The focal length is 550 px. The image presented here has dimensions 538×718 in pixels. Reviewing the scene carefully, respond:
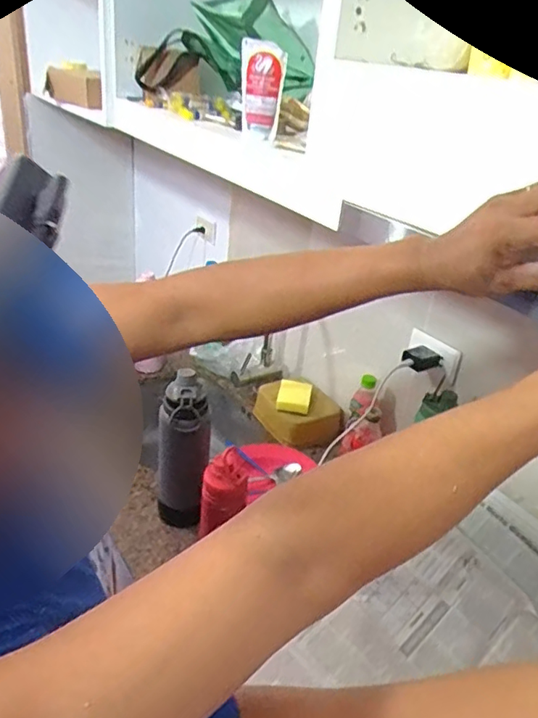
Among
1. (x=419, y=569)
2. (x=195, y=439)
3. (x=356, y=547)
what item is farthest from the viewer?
(x=195, y=439)

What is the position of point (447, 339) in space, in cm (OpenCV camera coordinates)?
(32.9, -3.6, 101.7)

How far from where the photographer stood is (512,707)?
0.331 m

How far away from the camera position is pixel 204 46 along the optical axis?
1102 millimetres

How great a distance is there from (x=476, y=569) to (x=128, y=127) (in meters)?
1.077

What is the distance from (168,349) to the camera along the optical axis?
586 millimetres

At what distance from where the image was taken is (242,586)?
0.290 metres

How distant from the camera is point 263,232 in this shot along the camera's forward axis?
57.31 inches

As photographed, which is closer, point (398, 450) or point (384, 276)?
point (398, 450)

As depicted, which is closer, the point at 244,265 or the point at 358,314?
the point at 244,265

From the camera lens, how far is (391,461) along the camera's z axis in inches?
14.16

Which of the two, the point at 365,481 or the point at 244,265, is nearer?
the point at 365,481

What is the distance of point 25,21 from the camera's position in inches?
59.27

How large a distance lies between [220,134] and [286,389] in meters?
0.561

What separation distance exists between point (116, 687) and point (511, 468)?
11.13 inches

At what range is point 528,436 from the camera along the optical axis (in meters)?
0.378

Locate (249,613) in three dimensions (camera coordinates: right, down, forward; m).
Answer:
(-0.010, 0.131, 0.283)

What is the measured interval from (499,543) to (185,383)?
1.754 feet

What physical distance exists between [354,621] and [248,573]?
1.841 feet

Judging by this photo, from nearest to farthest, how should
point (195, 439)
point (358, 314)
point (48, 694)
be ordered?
1. point (48, 694)
2. point (195, 439)
3. point (358, 314)

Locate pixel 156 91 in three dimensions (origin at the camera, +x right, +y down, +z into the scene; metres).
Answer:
(-0.224, -0.535, 1.101)

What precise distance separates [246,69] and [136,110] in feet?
1.227

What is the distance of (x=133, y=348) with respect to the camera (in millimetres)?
561
